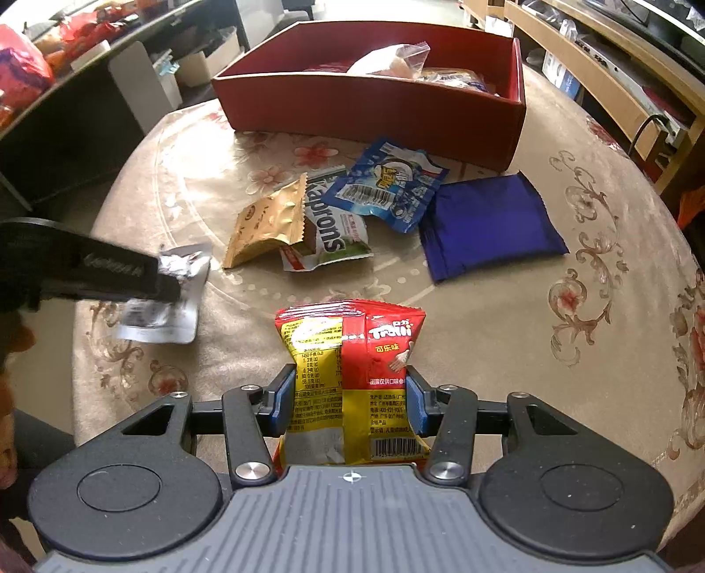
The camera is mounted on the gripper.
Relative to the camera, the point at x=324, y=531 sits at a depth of 4 centimeters.
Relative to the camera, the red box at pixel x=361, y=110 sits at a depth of 24 centimeters.
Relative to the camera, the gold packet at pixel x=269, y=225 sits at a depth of 20 centimeters.
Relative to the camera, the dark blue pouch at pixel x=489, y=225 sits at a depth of 21 centimeters.
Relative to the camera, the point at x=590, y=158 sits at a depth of 24 centimeters.
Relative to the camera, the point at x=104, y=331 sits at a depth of 22 centimeters.
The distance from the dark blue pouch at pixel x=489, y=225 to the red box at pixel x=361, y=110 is 14 centimeters.
